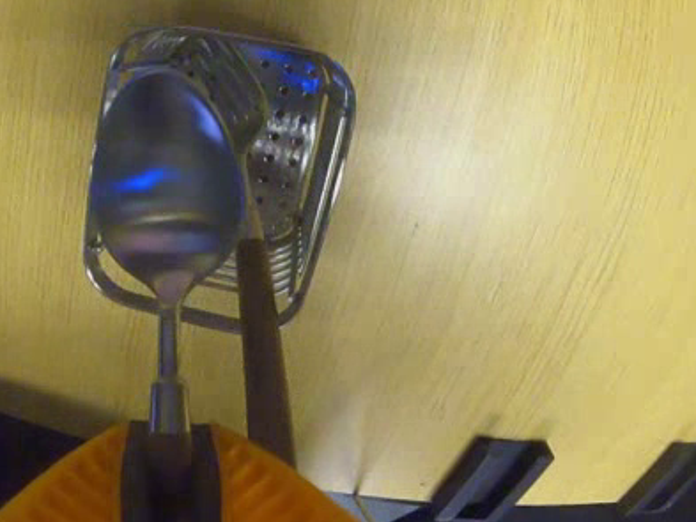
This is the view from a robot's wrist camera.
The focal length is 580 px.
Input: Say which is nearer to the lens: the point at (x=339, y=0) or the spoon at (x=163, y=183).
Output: It looks like the spoon at (x=163, y=183) is nearer.
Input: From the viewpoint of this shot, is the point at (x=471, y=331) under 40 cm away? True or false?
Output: true
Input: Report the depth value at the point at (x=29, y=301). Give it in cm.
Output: That's 29.2 cm.
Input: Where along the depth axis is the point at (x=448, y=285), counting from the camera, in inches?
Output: About 11.4 in from the camera.
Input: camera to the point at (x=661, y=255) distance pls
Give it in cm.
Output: Looks like 29.2 cm.
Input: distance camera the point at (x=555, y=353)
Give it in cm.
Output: It's 31.1 cm away.
